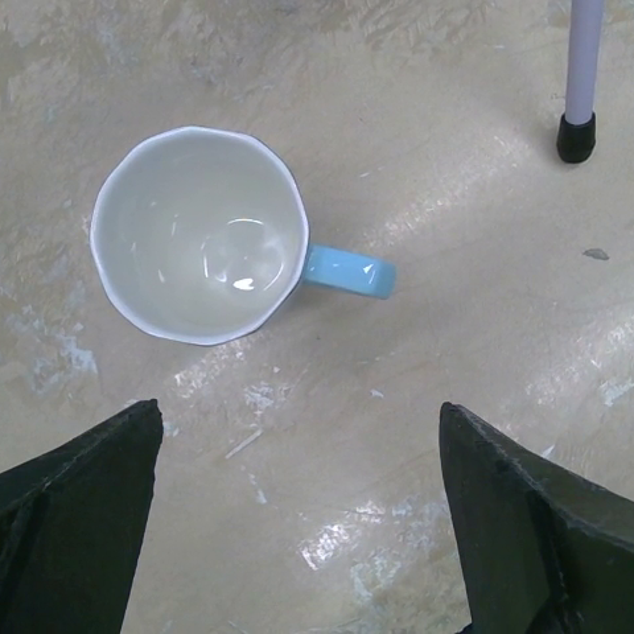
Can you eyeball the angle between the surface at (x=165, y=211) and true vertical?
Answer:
9 deg
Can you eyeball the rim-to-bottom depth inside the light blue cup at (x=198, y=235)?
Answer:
10 centimetres
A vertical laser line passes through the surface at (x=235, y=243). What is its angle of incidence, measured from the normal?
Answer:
16 deg
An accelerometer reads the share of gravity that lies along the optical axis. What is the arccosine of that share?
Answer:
3 deg
